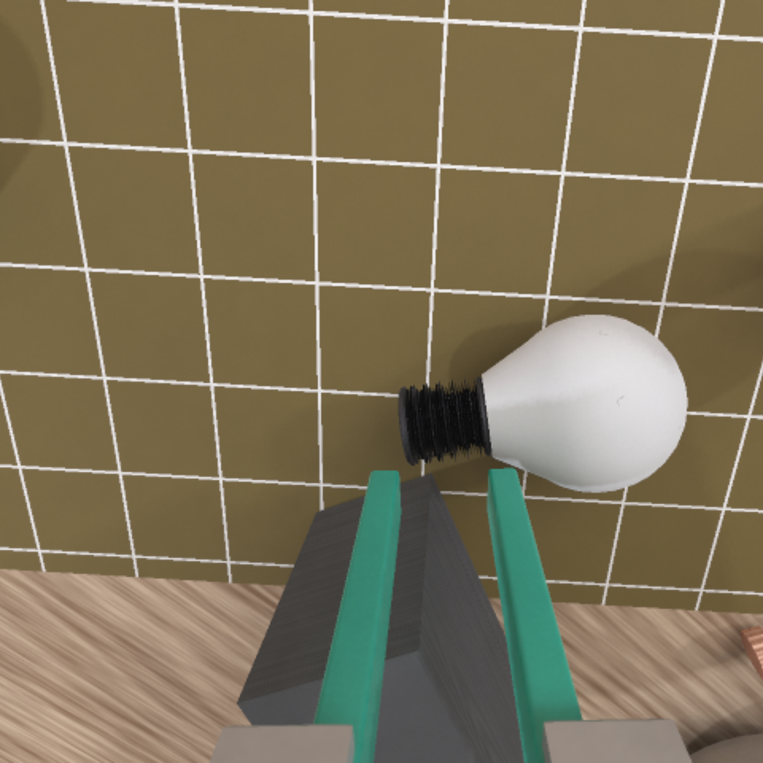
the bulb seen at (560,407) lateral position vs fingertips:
0.03 m right.
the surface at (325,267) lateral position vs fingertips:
0.04 m left.
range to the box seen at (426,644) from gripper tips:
0.04 m.
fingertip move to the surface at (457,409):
0.00 m right, then 0.02 m up, then 0.01 m forward.
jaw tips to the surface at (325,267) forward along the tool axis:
0.05 m.
